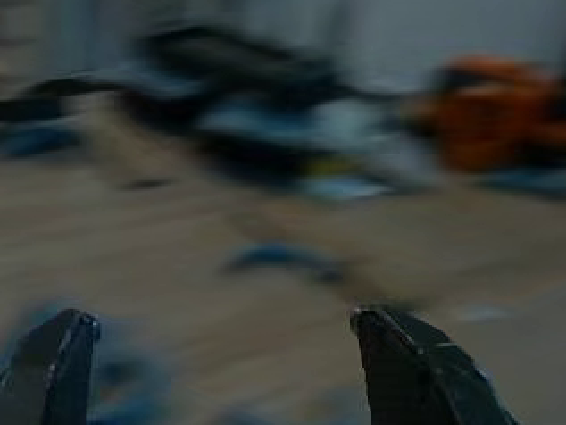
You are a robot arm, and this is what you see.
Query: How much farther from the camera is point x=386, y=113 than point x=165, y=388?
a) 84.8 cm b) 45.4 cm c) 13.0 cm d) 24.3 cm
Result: b
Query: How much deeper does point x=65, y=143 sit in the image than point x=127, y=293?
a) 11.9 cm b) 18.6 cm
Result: b
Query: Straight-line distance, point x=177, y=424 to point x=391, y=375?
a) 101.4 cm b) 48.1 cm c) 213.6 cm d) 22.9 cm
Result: d
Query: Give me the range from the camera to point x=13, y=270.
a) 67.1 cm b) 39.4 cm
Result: b
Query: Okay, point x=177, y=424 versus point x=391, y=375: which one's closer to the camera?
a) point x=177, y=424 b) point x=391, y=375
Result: b
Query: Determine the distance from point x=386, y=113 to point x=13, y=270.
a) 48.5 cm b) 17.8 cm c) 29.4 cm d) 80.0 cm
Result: a
